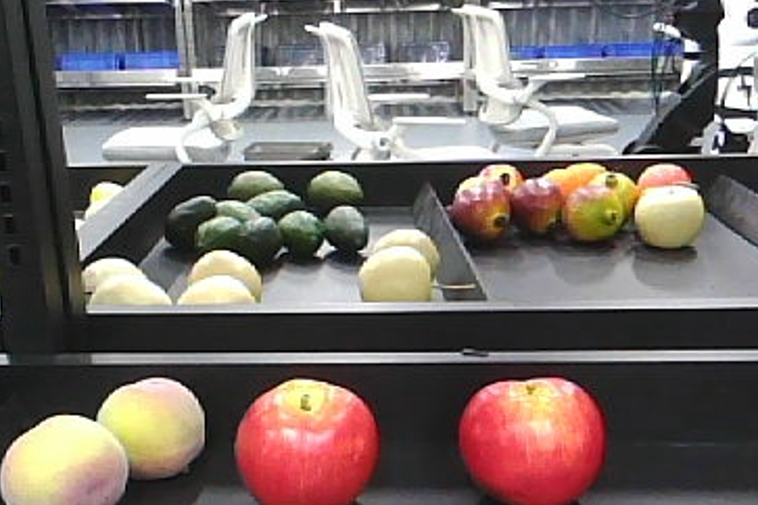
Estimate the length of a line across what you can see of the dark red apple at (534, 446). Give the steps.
Real size ≈ 9.6 cm
Edges: (460, 446), (604, 446)
Apparent size = 604 − 460 = 144 px
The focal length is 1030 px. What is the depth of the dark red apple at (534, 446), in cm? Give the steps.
Distance from the camera = focal length × real size ÷ apparent size = 1030 × 9.6 ÷ 144 = 68.7 cm
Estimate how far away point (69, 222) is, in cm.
87.1
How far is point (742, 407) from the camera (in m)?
0.792
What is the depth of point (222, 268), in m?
1.050
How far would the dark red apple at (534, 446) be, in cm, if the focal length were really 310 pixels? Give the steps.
Distance from the camera = focal length × real size ÷ apparent size = 310 × 9.6 ÷ 144 = 20.7 cm
